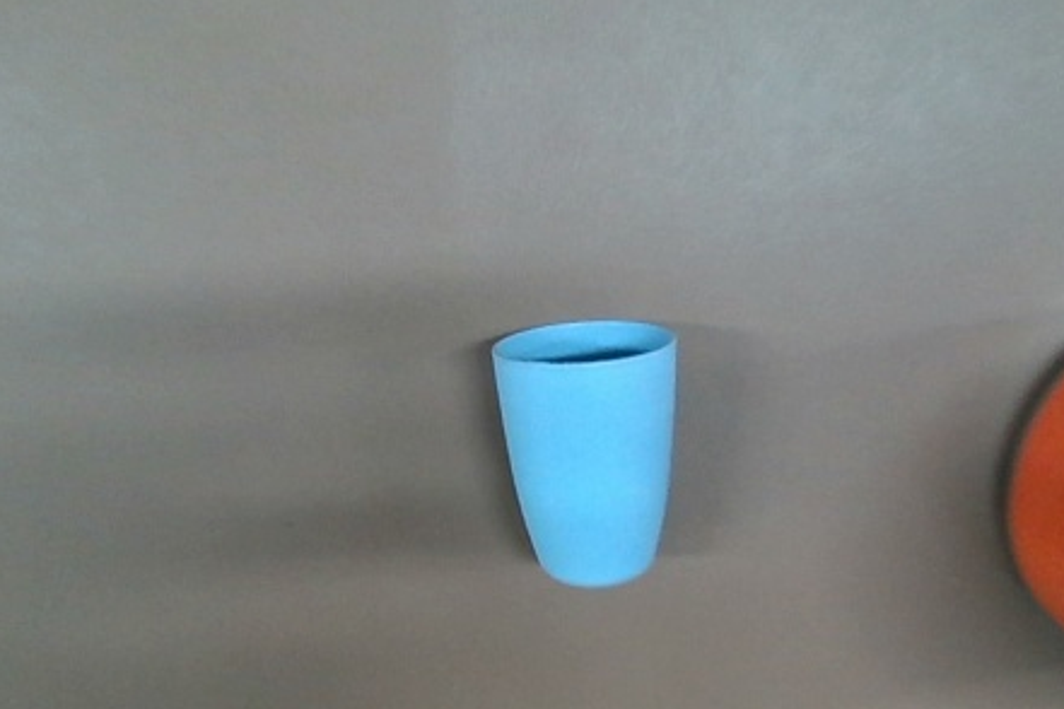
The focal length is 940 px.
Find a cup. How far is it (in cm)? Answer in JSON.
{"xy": [587, 387], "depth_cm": 36.5}
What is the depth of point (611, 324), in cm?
42.9
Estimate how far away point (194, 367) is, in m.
0.440
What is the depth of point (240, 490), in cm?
45.9
